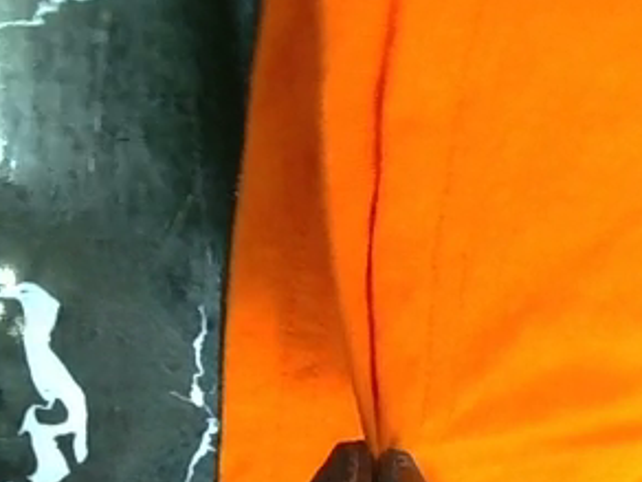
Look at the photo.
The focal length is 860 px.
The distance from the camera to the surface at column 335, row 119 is 154 millimeters.
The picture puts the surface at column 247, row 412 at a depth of 185 millimeters.
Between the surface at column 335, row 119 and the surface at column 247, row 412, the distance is 69 millimeters.
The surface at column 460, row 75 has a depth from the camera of 156 millimeters.
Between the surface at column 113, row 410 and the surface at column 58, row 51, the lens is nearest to the surface at column 58, row 51.
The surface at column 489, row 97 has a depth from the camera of 160 millimeters.
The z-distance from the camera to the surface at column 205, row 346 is 179 millimeters.
